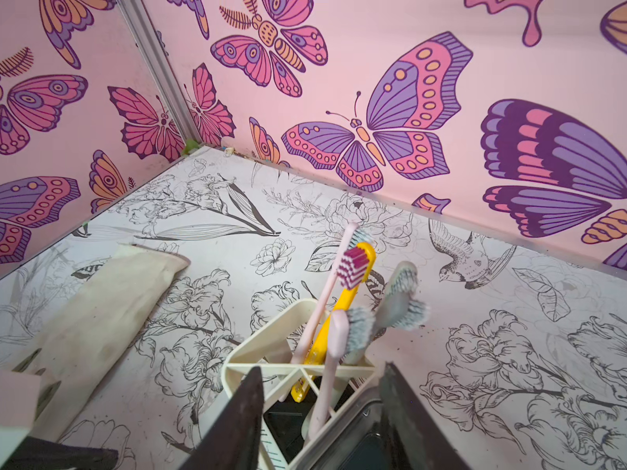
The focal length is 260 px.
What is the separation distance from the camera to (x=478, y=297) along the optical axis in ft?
0.984

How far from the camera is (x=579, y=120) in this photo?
0.261 m

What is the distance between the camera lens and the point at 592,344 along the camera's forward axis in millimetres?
253

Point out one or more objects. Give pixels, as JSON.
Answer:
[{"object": "grey toothbrush", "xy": [395, 301]}, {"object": "yellow toothbrush", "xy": [349, 291]}, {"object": "taller pink toothbrush", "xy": [325, 293]}]

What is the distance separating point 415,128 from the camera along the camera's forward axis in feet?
1.178

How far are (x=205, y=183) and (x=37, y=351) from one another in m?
0.320

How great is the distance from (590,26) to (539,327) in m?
0.265

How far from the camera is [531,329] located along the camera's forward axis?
10.61 inches

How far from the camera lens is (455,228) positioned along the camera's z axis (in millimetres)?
369

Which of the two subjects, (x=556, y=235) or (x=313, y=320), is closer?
(x=313, y=320)

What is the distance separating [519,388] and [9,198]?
29.98 inches

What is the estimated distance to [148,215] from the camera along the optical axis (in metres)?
0.477

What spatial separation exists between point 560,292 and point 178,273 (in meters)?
0.477

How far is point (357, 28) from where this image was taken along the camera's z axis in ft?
1.064

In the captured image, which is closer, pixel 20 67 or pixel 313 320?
pixel 313 320

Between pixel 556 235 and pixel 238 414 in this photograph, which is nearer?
pixel 238 414

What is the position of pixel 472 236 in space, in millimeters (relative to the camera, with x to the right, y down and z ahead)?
(219, 2, 356)

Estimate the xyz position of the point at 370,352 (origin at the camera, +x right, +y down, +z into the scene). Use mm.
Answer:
(60, 114, 277)
